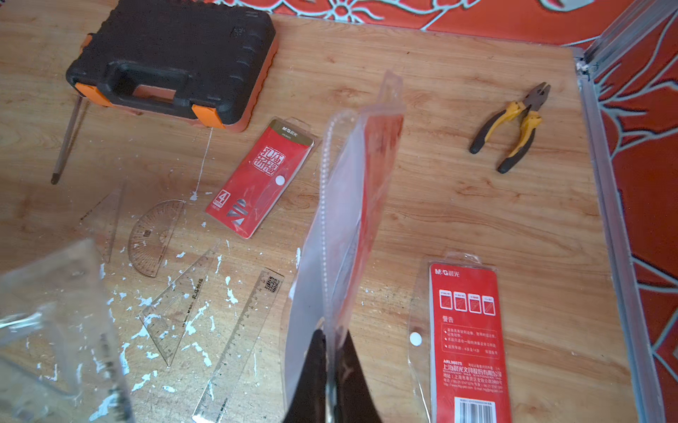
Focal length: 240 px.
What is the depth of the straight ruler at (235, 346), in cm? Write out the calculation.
True span ~ 3.0 cm
Edges: (227, 342), (250, 353)
Span in pixels = sqrt((250 - 227)**2 + (353 - 342)**2) = 25 px
Depth = focal length * true span / span in pixels = 240 * 3.0 / 25 = 28.8 cm
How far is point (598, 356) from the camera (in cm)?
25.8
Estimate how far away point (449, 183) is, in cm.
33.0
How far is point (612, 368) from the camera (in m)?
0.25
